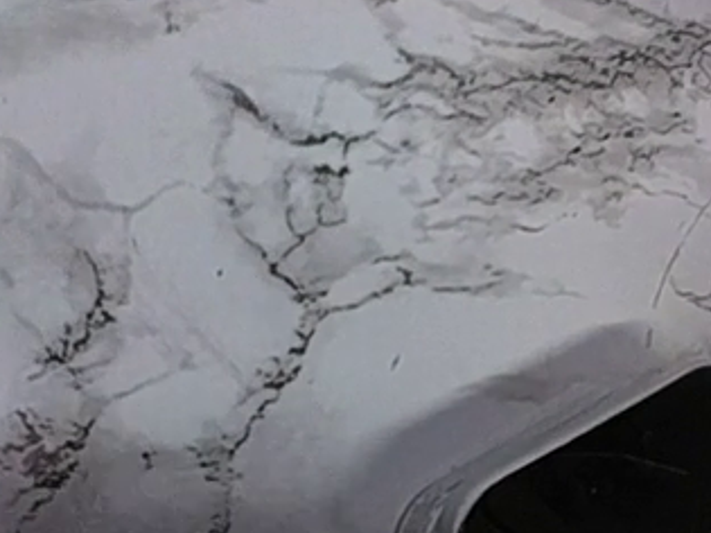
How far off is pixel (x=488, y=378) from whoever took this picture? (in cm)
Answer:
About 14.2 cm.
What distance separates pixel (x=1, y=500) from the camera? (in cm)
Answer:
About 10.4 cm.
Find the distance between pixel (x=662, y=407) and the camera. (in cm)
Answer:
About 12.7 cm.
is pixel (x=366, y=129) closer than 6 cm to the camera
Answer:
No.
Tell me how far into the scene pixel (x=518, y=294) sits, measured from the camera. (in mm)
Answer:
About 150 mm.
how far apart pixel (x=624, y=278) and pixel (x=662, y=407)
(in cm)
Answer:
About 4.3 cm.
